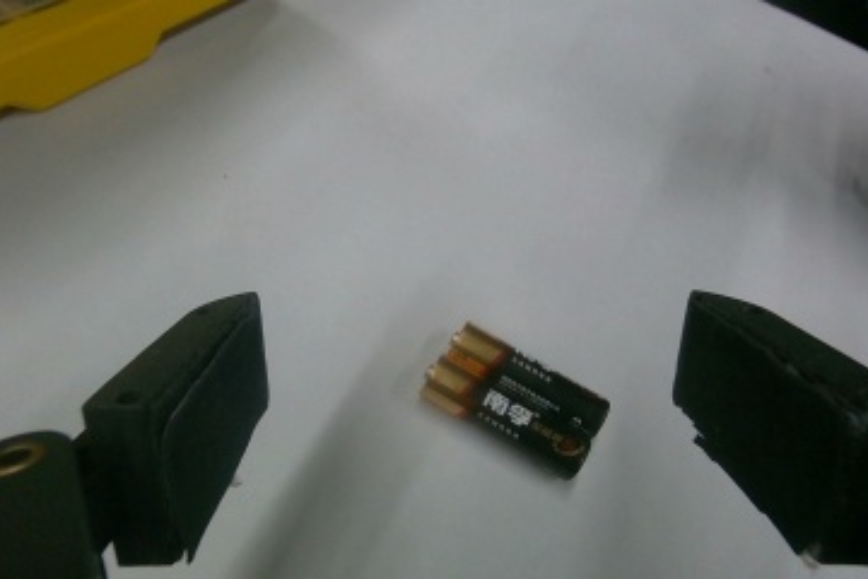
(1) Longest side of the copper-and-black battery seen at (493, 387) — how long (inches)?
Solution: It comes to about 1.9 in.
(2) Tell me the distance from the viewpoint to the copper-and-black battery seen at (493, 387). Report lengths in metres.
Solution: Roughly 0.150 m from the viewpoint.
